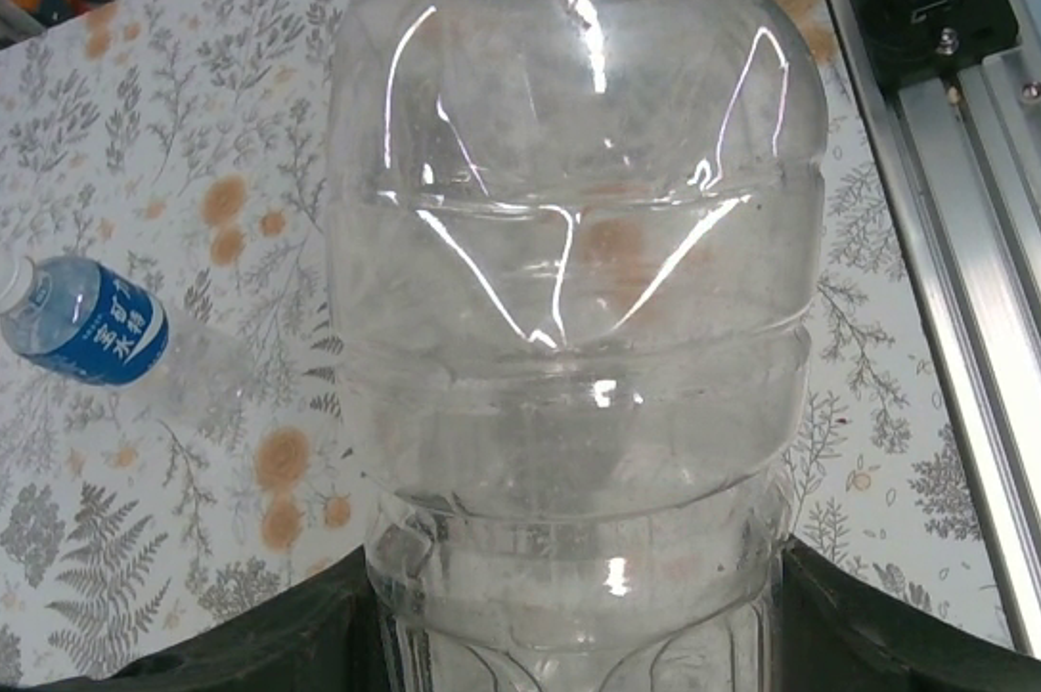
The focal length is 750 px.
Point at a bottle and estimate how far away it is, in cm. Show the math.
Pixel: (83, 322)
Endpoints: (87, 384), (130, 281)
Size in the image = sqrt((130 - 87)**2 + (384 - 281)**2) = 112 px
Actual size ~ 6.0 cm
Depth = focal length * actual size / size in the image = 750 * 6.0 / 112 = 40.2 cm
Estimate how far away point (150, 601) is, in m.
0.461
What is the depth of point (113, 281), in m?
0.395
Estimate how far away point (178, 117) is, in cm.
58.4
